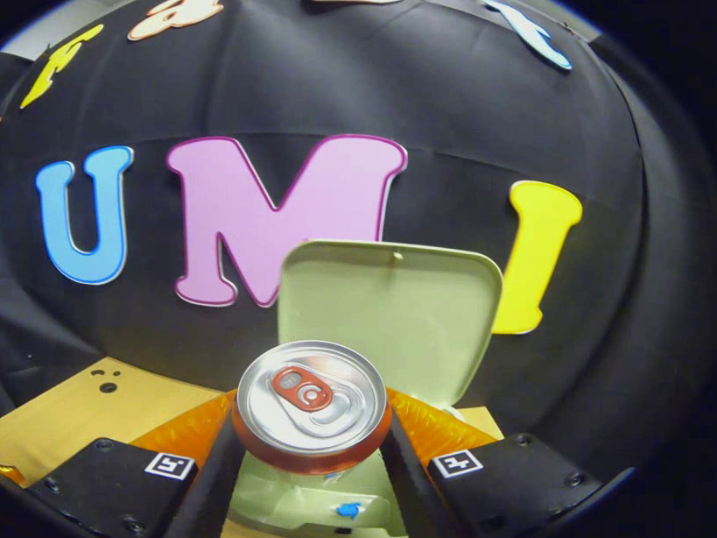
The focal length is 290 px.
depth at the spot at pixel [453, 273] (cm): 21.1
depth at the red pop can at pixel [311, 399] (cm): 8.5
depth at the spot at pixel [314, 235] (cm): 37.5
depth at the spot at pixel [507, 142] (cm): 32.8
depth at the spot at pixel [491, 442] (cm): 7.7
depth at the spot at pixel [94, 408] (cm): 36.6
